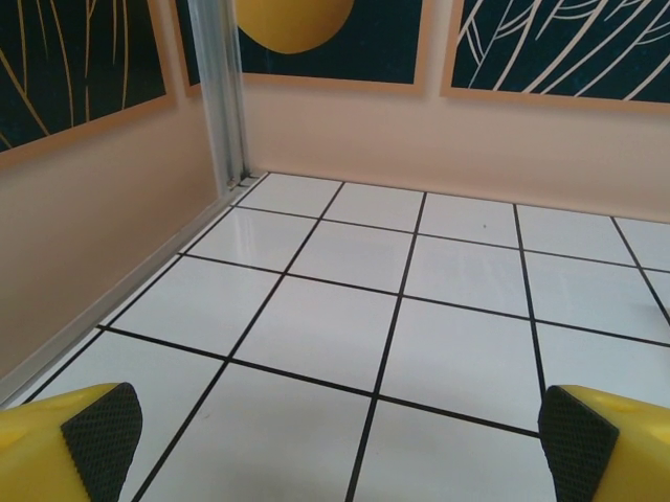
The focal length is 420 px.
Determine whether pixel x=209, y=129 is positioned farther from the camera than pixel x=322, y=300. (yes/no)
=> Yes
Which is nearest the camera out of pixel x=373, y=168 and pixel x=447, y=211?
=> Pixel x=447, y=211
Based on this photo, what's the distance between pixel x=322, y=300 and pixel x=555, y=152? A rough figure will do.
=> Approx. 328 mm
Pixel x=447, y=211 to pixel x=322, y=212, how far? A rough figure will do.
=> Approx. 136 mm
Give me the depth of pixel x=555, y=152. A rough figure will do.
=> Approx. 462 mm
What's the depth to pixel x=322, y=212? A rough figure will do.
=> Approx. 449 mm
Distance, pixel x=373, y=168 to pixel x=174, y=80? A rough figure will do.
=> Approx. 254 mm
